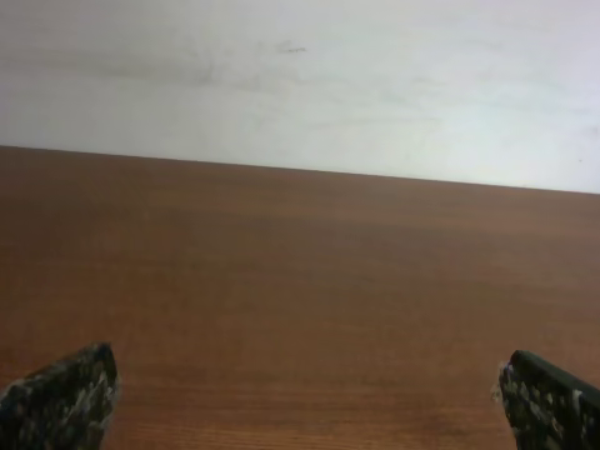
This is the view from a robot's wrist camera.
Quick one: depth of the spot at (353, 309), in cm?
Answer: 36.2 centimetres
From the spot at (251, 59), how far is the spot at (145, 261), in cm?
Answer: 31.7 centimetres
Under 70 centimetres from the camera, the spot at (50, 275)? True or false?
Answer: True
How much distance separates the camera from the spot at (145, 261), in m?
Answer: 0.406 metres
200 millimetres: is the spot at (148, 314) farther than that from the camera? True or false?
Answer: True
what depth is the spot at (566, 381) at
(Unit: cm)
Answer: 7.4 centimetres
